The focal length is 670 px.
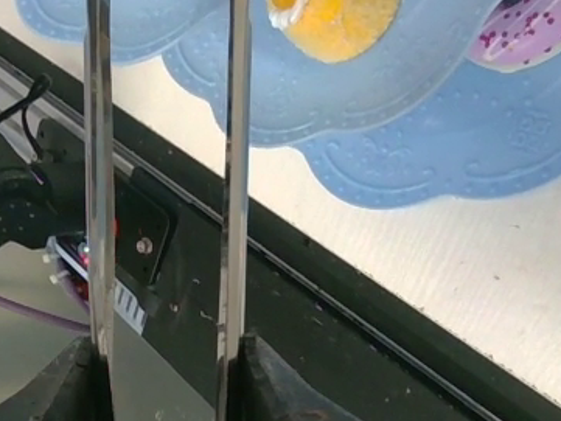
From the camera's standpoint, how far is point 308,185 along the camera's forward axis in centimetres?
44.3

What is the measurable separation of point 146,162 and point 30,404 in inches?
18.20

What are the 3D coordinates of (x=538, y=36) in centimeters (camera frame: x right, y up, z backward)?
(11.1, 7.5, -32.2)

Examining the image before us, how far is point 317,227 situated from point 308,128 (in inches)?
6.05

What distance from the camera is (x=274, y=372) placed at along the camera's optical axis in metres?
0.115

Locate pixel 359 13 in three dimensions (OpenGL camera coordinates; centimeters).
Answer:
(2.9, 7.5, -27.1)

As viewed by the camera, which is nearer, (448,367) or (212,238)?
(448,367)

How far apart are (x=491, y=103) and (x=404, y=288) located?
11.2 cm

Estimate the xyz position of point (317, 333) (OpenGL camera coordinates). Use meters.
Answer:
(0.023, -0.082, -0.451)

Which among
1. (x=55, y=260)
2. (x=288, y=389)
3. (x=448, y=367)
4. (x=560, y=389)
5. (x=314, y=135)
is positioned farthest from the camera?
(x=55, y=260)

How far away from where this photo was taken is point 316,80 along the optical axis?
0.302 metres

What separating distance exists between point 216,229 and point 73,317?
200 millimetres

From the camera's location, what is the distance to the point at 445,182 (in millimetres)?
373

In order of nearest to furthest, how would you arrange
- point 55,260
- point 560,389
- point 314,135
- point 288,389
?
point 288,389, point 314,135, point 560,389, point 55,260

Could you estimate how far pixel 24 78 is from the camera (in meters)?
0.651

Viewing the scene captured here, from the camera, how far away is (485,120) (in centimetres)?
36.7

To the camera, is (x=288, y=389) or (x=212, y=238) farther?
(x=212, y=238)

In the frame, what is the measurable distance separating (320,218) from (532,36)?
0.163 m

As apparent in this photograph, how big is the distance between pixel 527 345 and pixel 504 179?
0.088 meters

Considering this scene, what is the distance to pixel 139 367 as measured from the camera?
0.565m

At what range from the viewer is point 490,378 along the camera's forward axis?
1.252ft

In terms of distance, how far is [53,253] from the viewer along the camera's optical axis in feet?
1.982

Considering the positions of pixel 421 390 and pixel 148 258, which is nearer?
pixel 421 390
